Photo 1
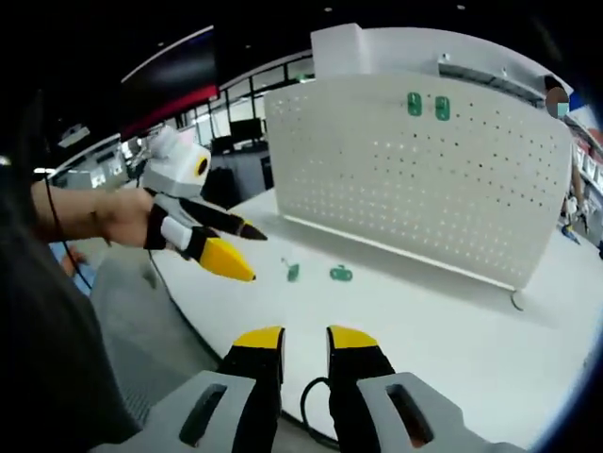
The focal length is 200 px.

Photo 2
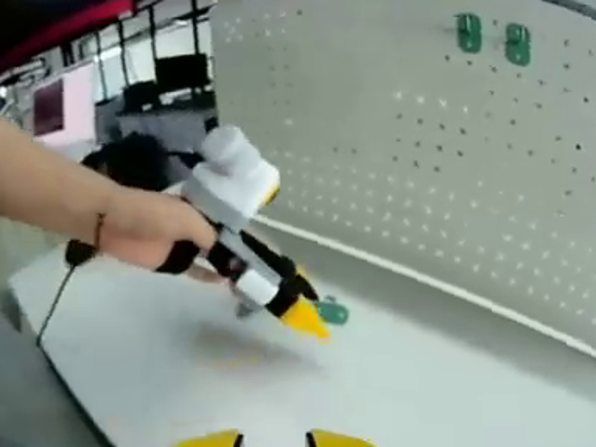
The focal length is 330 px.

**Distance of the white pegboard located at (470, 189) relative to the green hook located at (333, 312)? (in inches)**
8.2 inches

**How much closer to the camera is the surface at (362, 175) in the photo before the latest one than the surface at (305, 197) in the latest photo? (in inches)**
3.8 inches

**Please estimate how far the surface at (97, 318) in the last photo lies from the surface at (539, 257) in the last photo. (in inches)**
21.4 inches

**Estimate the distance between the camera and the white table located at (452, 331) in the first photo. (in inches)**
9.1 inches

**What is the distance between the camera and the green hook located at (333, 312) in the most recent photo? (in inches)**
13.7 inches

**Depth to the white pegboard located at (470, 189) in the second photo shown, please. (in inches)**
13.3 inches

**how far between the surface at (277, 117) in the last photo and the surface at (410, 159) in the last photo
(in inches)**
7.6 inches

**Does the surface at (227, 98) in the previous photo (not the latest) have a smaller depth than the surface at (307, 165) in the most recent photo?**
no

